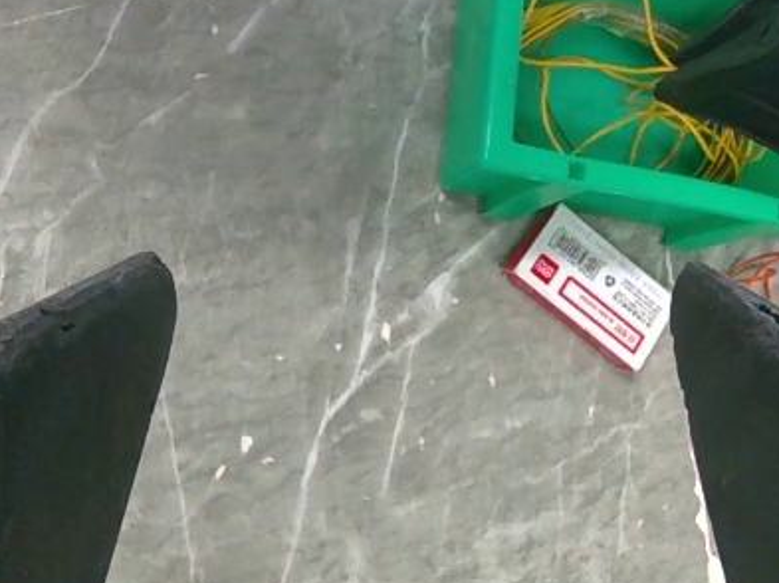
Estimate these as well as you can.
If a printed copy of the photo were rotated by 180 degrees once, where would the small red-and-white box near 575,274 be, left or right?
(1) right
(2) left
(2)
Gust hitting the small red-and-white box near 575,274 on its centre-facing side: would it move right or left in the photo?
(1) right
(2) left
(1)
